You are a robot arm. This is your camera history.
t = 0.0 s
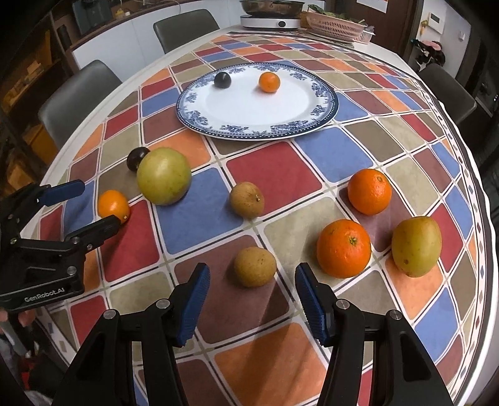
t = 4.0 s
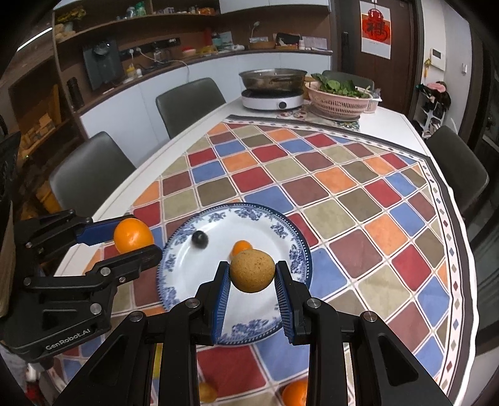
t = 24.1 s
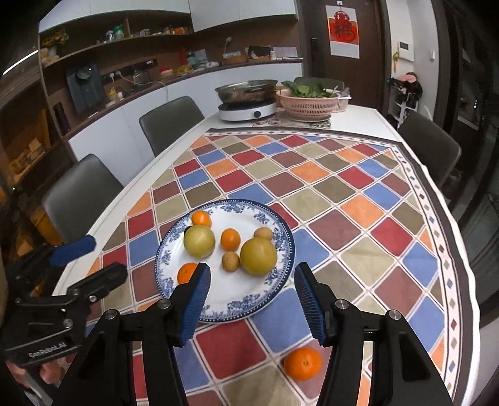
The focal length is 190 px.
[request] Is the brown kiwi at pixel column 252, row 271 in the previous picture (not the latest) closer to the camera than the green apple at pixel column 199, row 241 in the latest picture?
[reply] Yep
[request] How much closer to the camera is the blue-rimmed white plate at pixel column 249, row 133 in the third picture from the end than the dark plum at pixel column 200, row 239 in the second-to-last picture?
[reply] 9.6 cm
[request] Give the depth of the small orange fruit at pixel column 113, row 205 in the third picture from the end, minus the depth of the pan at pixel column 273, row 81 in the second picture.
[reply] -38.3 cm
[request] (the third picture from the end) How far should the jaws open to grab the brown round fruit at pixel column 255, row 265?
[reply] 2.8 cm
